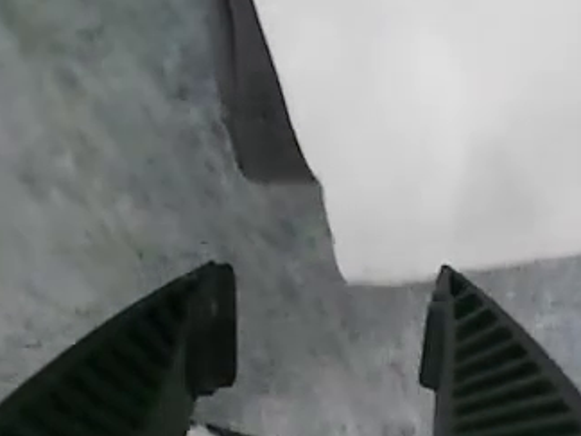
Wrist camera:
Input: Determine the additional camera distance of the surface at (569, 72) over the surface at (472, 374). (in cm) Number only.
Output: 5.9
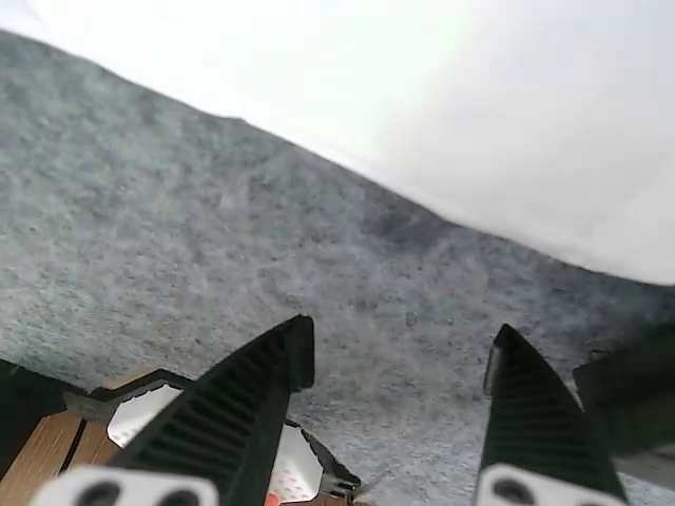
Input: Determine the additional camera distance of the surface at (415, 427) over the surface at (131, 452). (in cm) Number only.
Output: 12.1
